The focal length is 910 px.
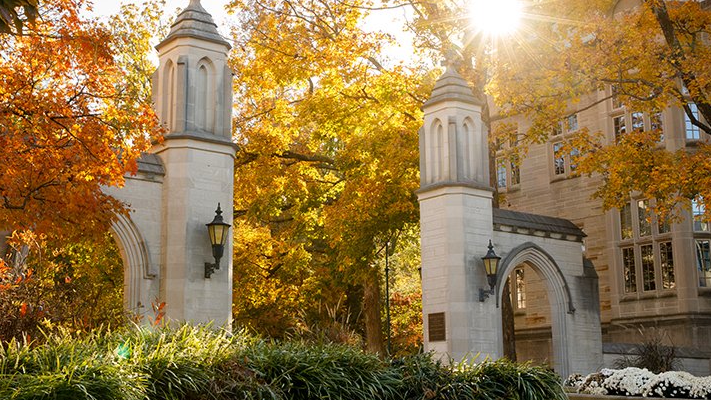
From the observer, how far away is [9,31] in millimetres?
5078

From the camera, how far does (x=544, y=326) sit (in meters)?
26.7

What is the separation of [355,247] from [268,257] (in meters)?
3.71

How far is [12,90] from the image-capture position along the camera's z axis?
942 centimetres

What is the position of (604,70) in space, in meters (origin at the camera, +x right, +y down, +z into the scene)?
(4.71, -2.46, 17.42)

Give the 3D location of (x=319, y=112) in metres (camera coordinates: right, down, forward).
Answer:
(-0.83, -2.01, 20.95)

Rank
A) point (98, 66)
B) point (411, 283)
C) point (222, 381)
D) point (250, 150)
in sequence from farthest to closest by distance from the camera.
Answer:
point (411, 283) > point (250, 150) > point (98, 66) > point (222, 381)

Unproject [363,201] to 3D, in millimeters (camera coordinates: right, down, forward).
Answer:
(181, 33, 20951)

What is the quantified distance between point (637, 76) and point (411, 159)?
534 centimetres

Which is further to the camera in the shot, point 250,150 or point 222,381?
point 250,150

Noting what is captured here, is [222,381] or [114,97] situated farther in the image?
[114,97]

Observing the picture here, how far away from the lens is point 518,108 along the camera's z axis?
18641 mm

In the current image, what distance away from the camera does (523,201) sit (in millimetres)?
28712

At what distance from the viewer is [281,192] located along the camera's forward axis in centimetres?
2289

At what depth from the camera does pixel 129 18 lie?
28.6 metres

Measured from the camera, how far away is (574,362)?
20.1 meters

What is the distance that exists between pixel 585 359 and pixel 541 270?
2.16 metres

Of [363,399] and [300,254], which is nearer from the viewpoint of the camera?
[363,399]

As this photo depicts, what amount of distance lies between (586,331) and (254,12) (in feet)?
36.7

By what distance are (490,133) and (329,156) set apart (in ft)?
15.4

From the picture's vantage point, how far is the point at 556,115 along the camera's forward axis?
715 inches

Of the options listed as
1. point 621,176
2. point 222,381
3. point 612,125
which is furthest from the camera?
point 612,125

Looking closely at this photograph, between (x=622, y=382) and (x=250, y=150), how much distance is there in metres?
10.4
